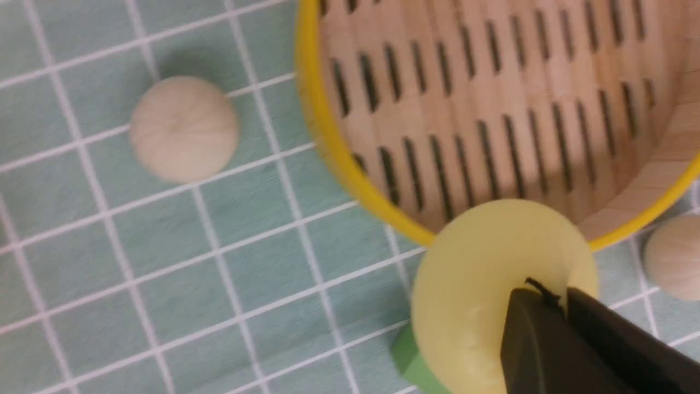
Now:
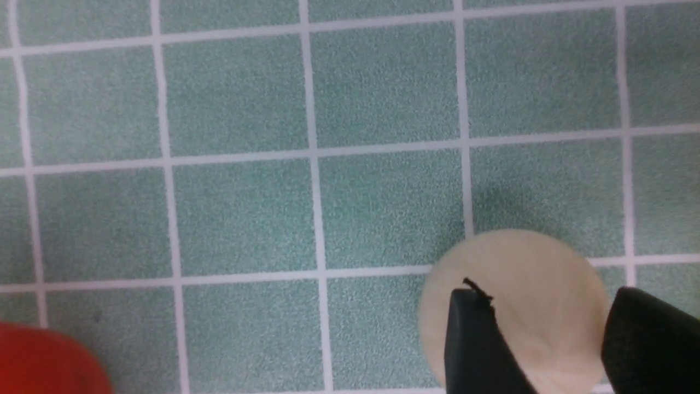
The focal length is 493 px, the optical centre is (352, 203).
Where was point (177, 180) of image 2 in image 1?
out of view
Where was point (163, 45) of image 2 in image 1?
out of view
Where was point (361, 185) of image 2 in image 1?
[96, 77]
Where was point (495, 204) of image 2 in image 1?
[181, 70]
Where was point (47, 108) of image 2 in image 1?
out of view
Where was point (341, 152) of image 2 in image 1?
[77, 60]
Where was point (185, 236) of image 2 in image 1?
out of view
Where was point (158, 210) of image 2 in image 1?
out of view
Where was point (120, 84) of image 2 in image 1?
out of view
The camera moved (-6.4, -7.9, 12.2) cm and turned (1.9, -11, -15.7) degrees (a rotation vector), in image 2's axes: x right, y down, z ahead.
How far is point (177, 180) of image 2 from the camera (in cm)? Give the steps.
In image 1: out of view, so can't triangulate
Estimated depth ≈ 16.7 cm
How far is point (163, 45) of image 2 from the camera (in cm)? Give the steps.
In image 1: out of view, so can't triangulate
Estimated depth ≈ 16.6 cm
